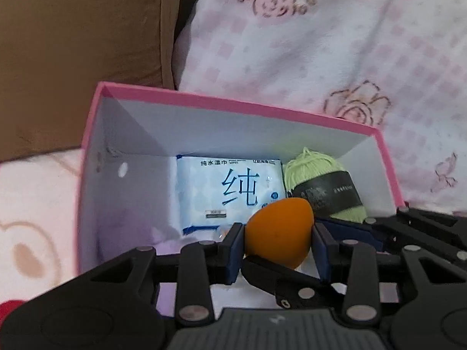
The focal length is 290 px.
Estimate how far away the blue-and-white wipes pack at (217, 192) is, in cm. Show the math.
Physical span ≈ 11.3 cm
Endpoints: (177, 195), (284, 188)
Span in the image = √((284 - 177)² + (195 - 188)²) = 107 px
Depth = focal length · physical span / span in the image = 290 · 11.3 / 107 = 30.6 cm
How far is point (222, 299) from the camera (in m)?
0.253
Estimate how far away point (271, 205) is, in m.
0.152
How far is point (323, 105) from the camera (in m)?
0.291
